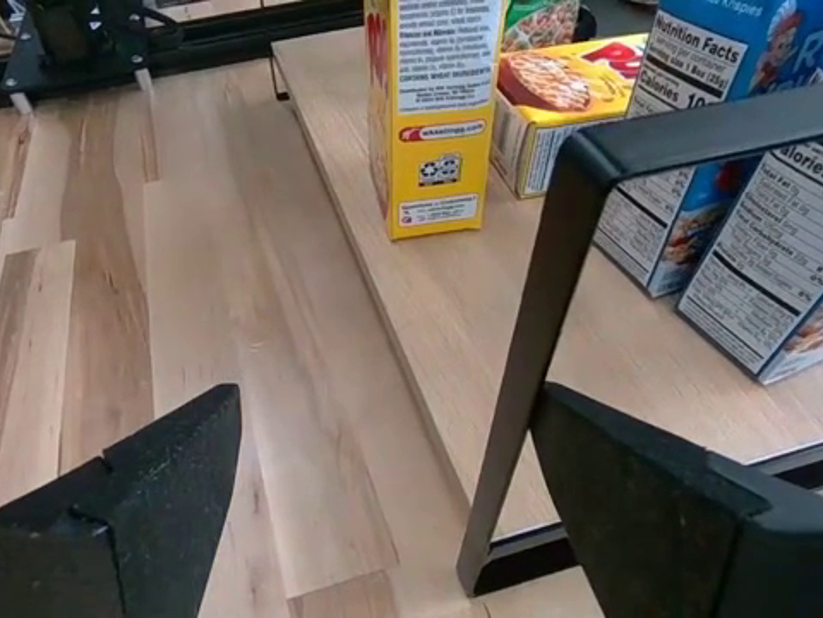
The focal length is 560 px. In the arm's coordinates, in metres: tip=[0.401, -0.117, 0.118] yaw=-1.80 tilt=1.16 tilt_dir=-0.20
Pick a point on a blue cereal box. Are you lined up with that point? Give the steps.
Blue cereal box: at (734, 50)
Going straight down, the gripper lands at: (395, 615)
Error right in the image ≈ 0.114 m
Error up in the image ≈ 0.115 m
Image right, in the arm's axes = (cos(yaw), sin(yaw)) = (cos(-1.80), sin(-1.80)) = (-0.227, -0.974)
Image up, in the arm's axes = (-sin(yaw), cos(yaw)) = (0.974, -0.227)
Move = error right × image right + error up × image up = 0.114 × (-0.227, -0.974) + 0.115 × (0.974, -0.227) = (0.086, -0.137) m
Target = tip + move = (0.401, -0.117) + (0.086, -0.137) = (0.487, -0.254) m
Length of the move = √(0.086² + (-0.137)²) = 0.162 m
Lined up (within 0.02 m)? 0.162 ≥ 0.02, so no
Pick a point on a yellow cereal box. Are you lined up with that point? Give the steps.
Yellow cereal box: at (434, 36)
Going straight down, the gripper lands at: (395, 615)
Error right in the image ≈ 0.025 m
Error up in the image ≈ 0.154 m
Image right, in the arm's axes = (cos(yaw), sin(yaw)) = (cos(-1.80), sin(-1.80)) = (-0.227, -0.974)
Image up, in the arm's axes = (-sin(yaw), cos(yaw)) = (0.974, -0.227)
Move = error right × image right + error up × image up = 0.025 × (-0.227, -0.974) + 0.154 × (0.974, -0.227) = (0.144, -0.059) m
Target = tip + move = (0.401, -0.117) + (0.144, -0.059) = (0.545, -0.176) m
Length of the move = √(0.144² + (-0.059)²) = 0.156 m
Lined up (within 0.02 m)? 0.156 ≥ 0.02, so no
